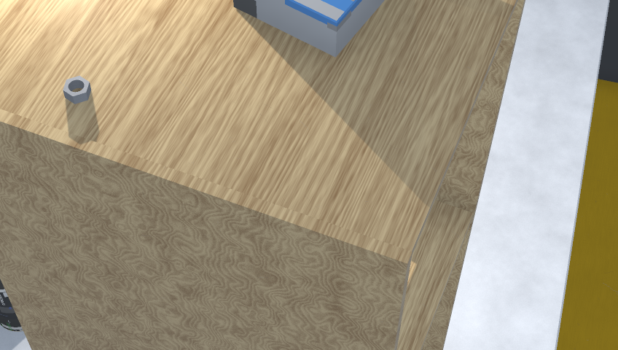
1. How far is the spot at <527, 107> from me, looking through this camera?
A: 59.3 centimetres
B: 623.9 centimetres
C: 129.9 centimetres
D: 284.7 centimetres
C
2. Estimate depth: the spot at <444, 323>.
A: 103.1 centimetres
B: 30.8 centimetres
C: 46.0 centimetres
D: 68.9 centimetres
A
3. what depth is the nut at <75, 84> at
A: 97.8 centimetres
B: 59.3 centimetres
B
